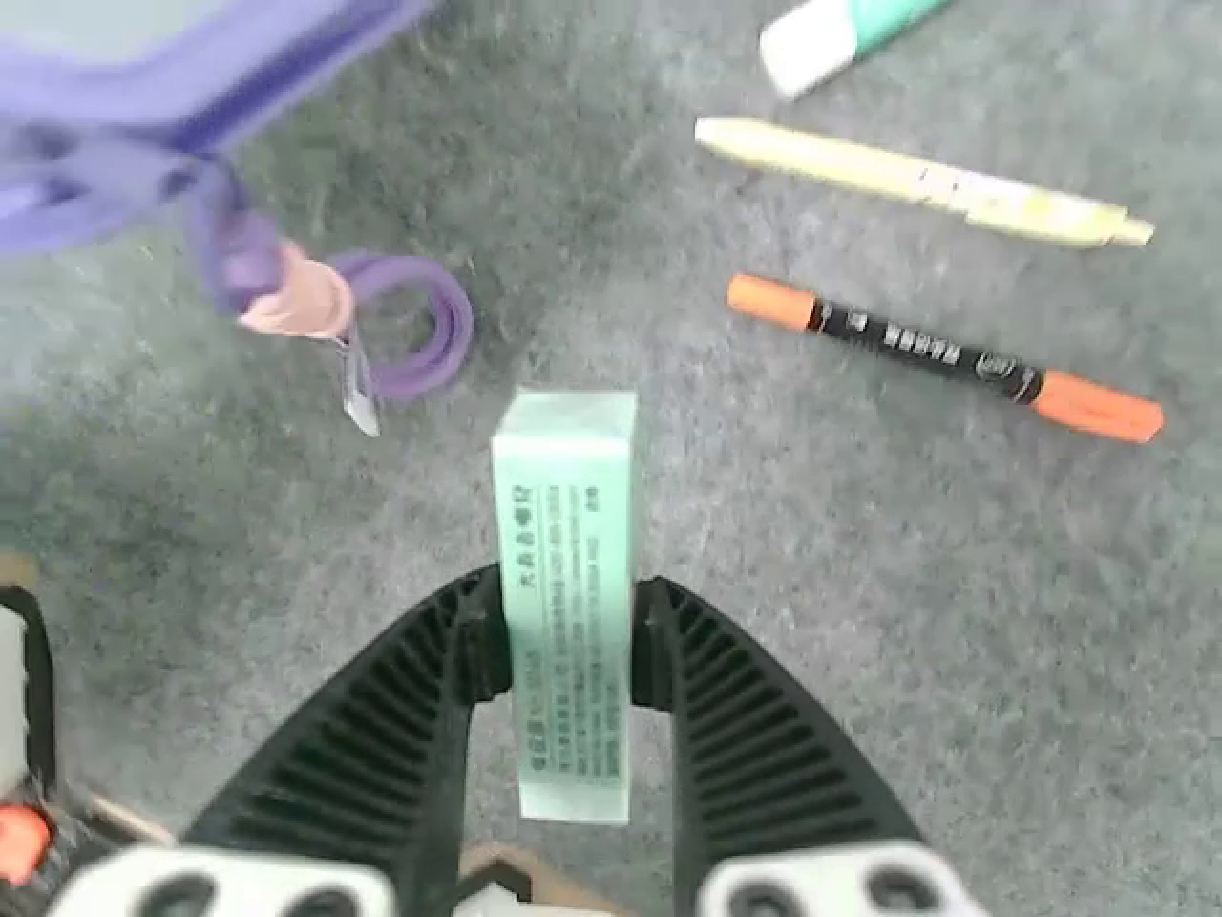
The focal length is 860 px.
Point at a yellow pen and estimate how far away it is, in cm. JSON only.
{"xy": [917, 182], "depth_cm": 27.2}
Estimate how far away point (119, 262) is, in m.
0.267
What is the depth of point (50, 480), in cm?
26.6
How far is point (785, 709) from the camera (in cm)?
10.0
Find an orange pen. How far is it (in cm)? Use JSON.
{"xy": [946, 352], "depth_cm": 27.0}
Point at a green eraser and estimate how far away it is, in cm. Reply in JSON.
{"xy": [568, 554], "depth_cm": 11.4}
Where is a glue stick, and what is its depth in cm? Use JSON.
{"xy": [841, 29], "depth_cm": 26.0}
